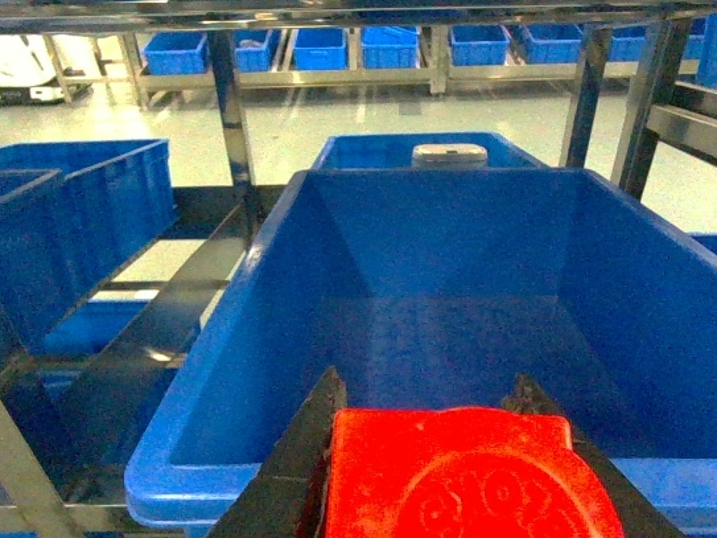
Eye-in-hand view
[request] need distance the spot at x=182, y=335 to the red block at x=466, y=493
[m] Tell me briefly.
[reply] I'd say 0.703 meters.
[request] depth from camera for the red block at x=466, y=493
[m] Tell me briefly.
[reply] 0.061 meters.
[request] Please tell me the depth of the spot at x=149, y=501 as seen from the camera. [m] Tell me briefly.
[reply] The depth is 0.205 meters.
[request] So is the spot at x=209, y=348 further from the camera than 0.5 meters, would you say?
[reply] no
[request] What's the distance to the spot at x=57, y=471 from the camera position in m? Tell me briefly.
[reply] 0.418 meters, roughly.
[request] I want to know how far the spot at x=318, y=481 is from the camera. [m] Tell me briefly.
[reply] Its depth is about 0.070 meters.
